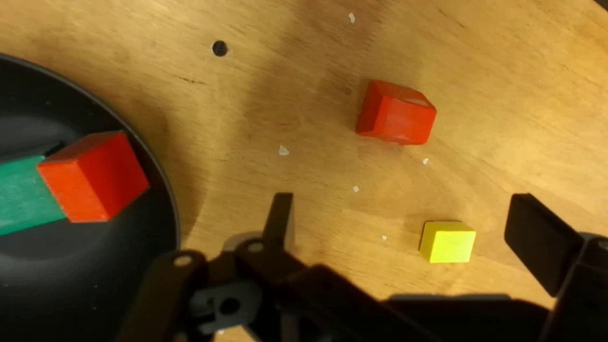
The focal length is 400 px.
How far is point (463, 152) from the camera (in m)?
0.312
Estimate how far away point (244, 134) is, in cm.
26.2
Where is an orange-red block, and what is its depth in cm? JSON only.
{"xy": [94, 179], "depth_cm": 20.5}
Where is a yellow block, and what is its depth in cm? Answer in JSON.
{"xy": [448, 242], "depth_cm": 31.1}
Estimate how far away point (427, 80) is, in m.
0.285
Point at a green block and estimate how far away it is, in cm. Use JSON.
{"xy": [20, 197], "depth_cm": 21.0}
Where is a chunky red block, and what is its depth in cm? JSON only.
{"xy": [399, 119], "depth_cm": 25.4}
